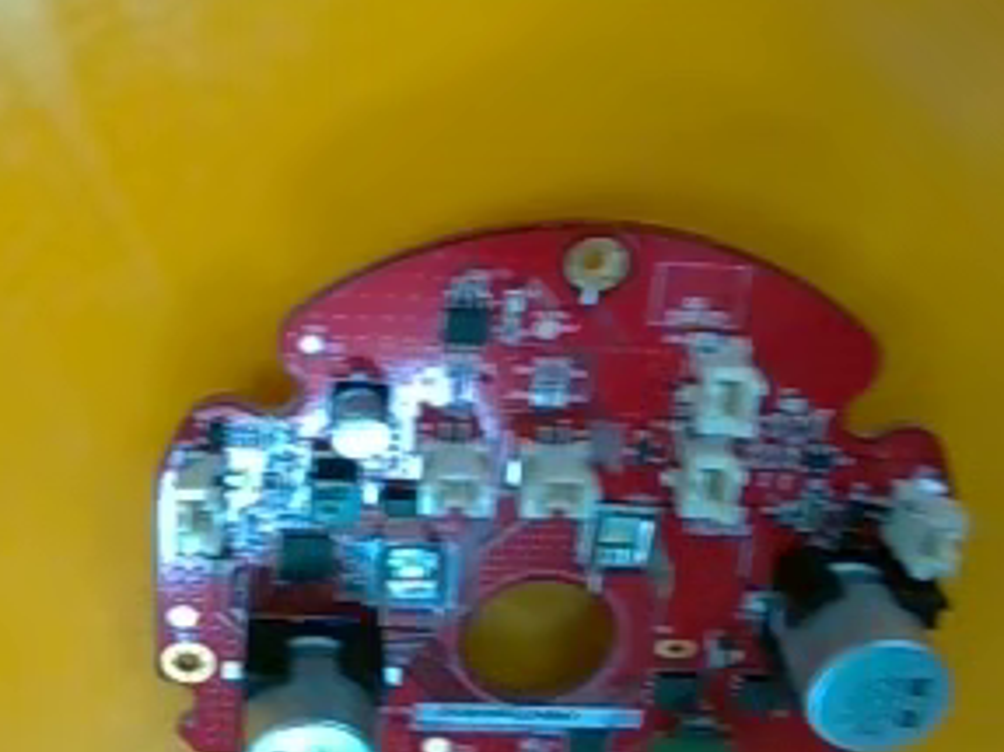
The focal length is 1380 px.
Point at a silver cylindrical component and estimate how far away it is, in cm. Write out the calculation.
Position in the image: (316, 739)
Endpoints: (246, 729), (376, 729)
Size in pixels = 376 - 246 = 130 px
Physical size ≈ 1.4 cm
Distance from the camera = focal length × physical size / size in pixels = 1380 × 1.4 / 130 = 14.9 cm
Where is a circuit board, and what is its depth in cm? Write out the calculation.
Position in the image: (666, 438)
Endpoints: (159, 542), (956, 542)
Size in pixels = 956 - 159 = 797 px
Physical size ≈ 9.1 cm
Distance from the camera = focal length × physical size / size in pixels = 1380 × 9.1 / 797 = 15.8 cm
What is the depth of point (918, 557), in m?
0.155
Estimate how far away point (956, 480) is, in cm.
16.8
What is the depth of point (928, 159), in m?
0.156
